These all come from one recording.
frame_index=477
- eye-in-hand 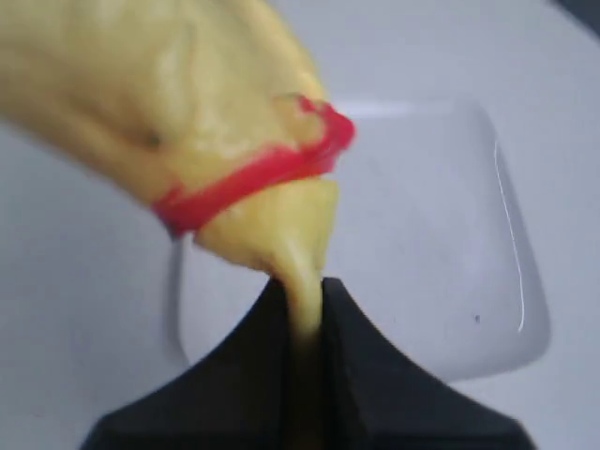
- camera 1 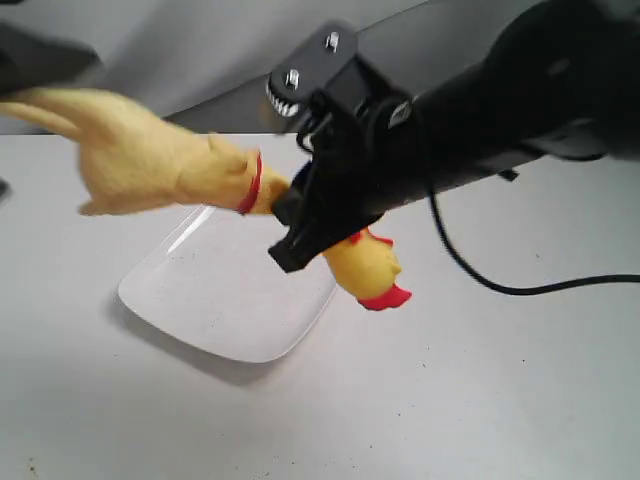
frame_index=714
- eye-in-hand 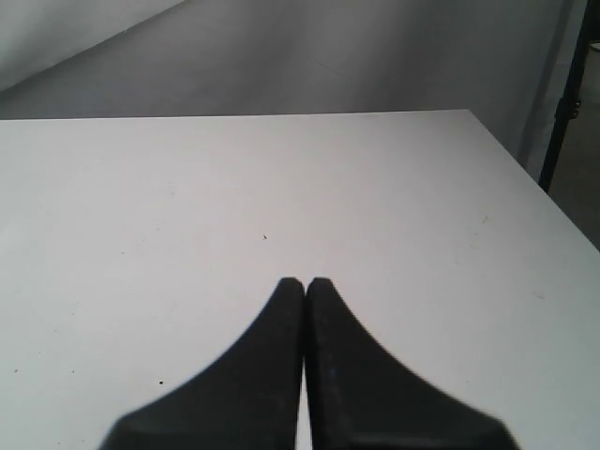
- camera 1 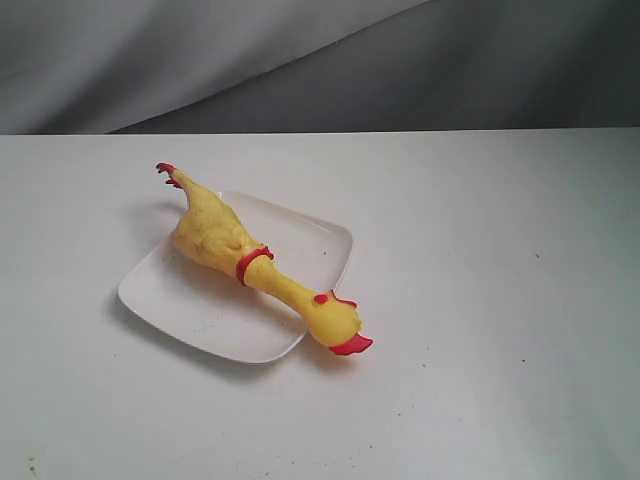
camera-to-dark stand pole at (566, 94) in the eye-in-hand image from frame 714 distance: 30.2 inches.
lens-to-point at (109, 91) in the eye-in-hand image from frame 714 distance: 33.3 inches.
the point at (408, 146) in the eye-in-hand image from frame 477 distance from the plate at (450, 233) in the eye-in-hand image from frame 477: 3.0 inches.
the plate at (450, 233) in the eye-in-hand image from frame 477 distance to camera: 13.1 inches.
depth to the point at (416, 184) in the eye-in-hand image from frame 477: 13.7 inches.
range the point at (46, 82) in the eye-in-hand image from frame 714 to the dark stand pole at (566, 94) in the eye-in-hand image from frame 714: 35.2 inches.
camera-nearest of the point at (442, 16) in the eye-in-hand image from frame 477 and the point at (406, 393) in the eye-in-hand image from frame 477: The point at (406, 393) in the eye-in-hand image from frame 477.
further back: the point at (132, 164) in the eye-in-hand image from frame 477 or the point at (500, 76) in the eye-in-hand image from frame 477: The point at (500, 76) in the eye-in-hand image from frame 477.
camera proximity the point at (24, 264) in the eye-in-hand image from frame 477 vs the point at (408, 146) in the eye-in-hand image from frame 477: The point at (24, 264) in the eye-in-hand image from frame 477.
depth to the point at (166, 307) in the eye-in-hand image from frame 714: 13.7 inches.
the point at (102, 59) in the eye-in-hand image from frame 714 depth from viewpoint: 31.9 inches.
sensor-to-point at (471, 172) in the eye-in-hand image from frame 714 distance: 20.2 inches.
